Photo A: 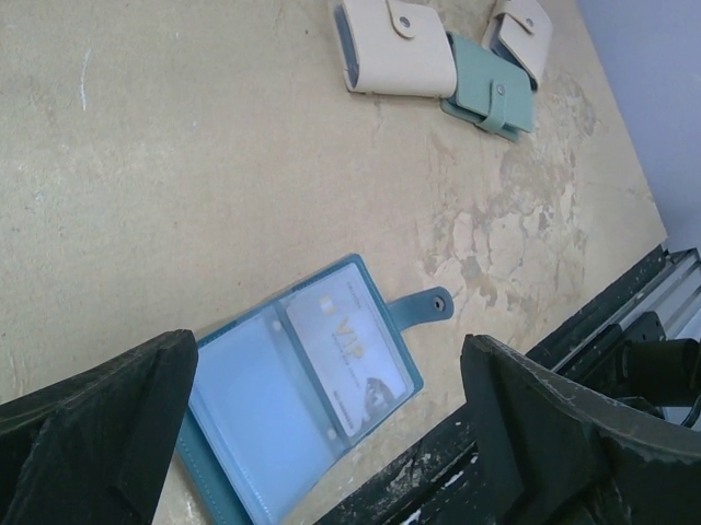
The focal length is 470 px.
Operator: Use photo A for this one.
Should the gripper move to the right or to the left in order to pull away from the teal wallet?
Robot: Left.
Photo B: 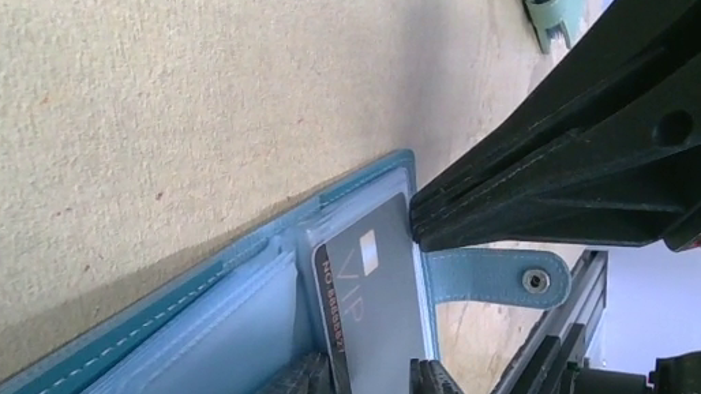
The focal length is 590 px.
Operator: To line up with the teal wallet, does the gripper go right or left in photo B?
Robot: Left.
